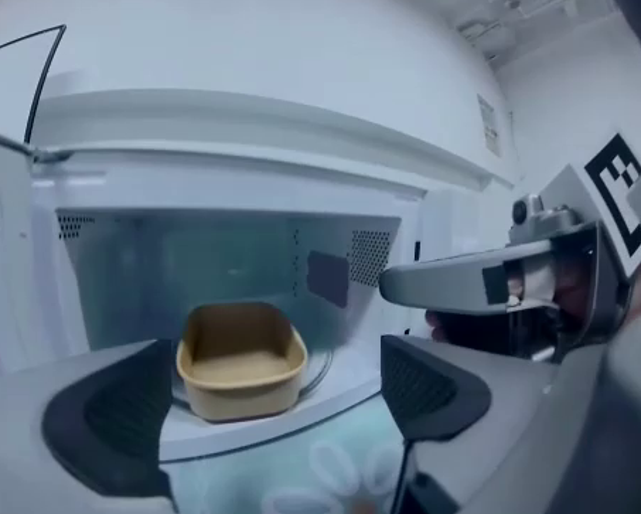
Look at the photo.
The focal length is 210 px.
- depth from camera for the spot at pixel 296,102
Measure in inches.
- It's 30.3 inches away.
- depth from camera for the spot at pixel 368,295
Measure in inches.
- It's 10.8 inches away.
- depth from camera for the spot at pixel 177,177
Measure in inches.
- It's 3.9 inches away.
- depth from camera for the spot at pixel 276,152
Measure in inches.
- It's 35.6 inches away.
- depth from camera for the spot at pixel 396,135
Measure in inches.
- It's 43.3 inches away.
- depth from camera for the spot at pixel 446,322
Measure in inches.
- It's 6.0 inches away.
